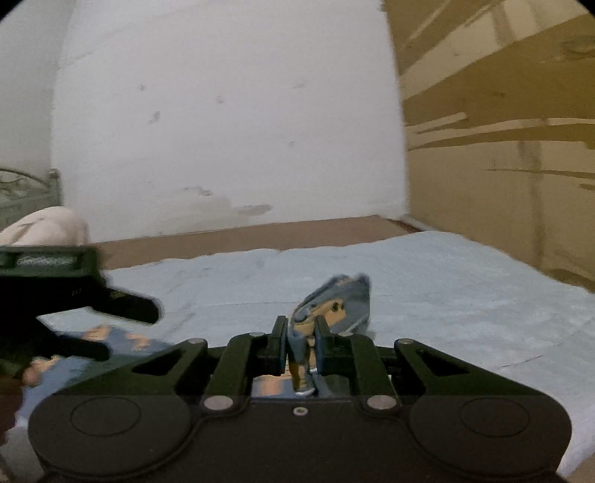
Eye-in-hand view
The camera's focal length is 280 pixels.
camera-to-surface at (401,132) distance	1.34m
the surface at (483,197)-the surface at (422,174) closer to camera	the surface at (483,197)
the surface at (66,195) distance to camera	1.38m
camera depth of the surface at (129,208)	1.43m
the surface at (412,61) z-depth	1.01m
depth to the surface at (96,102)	1.22m
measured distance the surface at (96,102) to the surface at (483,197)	2.12m
